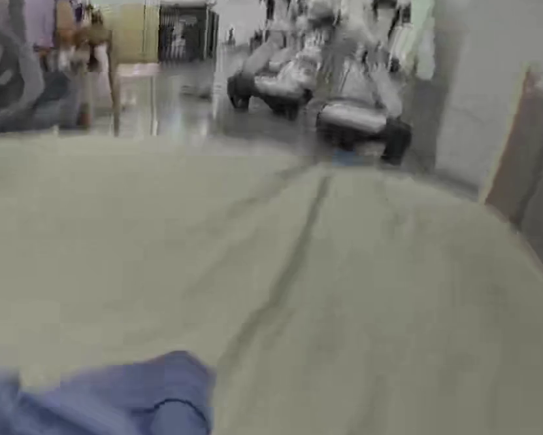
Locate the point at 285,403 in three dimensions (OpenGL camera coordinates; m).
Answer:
(0.015, -0.139, -0.260)

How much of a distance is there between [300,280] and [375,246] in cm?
16.8

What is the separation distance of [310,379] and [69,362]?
20.0cm

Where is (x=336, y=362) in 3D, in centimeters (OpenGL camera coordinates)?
(6.2, -12.4, -31.0)

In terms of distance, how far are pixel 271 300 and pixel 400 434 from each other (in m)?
0.178

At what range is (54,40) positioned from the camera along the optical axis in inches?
42.01

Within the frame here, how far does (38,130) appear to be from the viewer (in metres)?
1.137

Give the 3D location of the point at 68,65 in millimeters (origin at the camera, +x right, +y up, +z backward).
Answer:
(-676, 597, -1165)

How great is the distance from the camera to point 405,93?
2509 millimetres

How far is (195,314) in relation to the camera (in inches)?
12.86

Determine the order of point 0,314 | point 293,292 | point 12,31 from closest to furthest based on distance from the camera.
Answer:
1. point 0,314
2. point 293,292
3. point 12,31

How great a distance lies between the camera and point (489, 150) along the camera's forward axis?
2492mm

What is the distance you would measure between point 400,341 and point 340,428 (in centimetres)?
13.6

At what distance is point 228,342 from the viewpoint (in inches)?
11.95

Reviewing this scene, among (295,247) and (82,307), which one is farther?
(295,247)

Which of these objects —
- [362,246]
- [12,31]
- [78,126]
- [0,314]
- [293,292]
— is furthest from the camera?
[78,126]

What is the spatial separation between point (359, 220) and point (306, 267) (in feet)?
0.643

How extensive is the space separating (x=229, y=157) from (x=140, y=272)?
1.436ft

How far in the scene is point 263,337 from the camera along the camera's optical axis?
318 mm

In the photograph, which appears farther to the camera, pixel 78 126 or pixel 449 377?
pixel 78 126

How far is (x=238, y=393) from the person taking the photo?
25.8cm

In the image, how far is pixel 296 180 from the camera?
70.7 cm

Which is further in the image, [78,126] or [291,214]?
[78,126]
